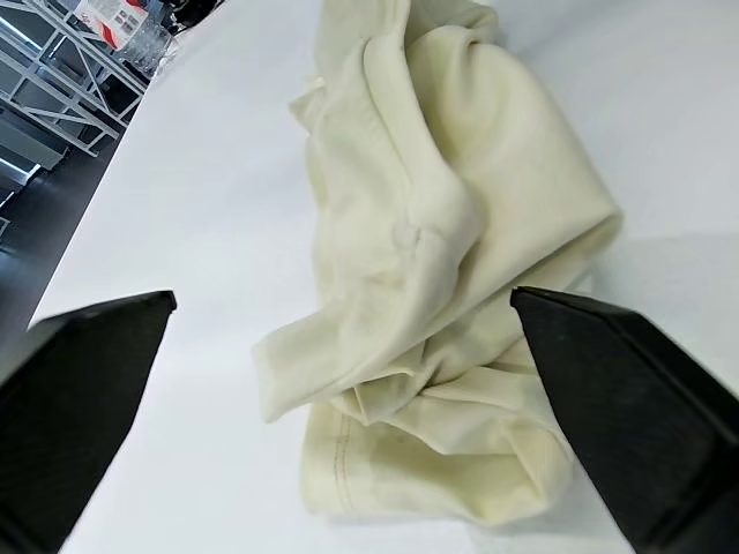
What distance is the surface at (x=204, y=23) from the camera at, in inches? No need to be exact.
25 inches, roughly.
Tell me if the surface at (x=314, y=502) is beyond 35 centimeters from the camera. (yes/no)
no
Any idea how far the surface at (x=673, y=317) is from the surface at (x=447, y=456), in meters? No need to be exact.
My estimate is 0.09 meters.
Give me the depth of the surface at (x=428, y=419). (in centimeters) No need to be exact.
It's 12 centimeters away.
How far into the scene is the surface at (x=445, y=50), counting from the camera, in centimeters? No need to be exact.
15 centimeters, roughly.
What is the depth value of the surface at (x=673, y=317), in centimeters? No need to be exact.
It's roughly 12 centimeters from the lens.
